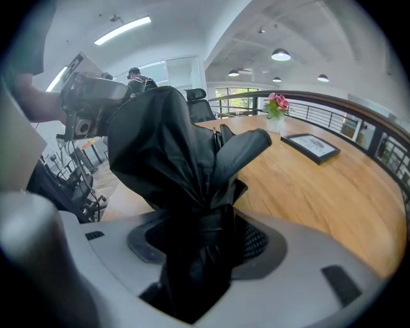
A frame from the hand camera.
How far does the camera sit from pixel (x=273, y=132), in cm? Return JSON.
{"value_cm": 33.9}
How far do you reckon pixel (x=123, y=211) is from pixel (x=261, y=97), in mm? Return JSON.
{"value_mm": 1388}
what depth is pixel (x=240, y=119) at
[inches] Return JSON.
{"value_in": 22.7}
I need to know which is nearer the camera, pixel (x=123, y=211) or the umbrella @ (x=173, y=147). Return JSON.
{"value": "umbrella @ (x=173, y=147)"}
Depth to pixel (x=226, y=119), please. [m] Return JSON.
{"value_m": 0.590}
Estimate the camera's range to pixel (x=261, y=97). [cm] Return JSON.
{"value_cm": 90.9}
